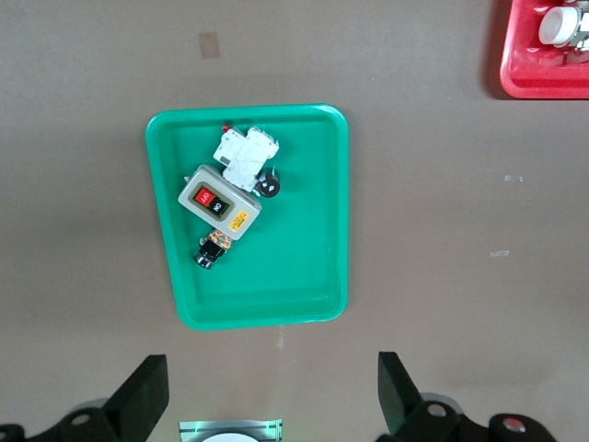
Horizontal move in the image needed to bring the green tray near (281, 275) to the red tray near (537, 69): right.
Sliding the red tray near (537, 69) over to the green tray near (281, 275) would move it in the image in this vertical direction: down.
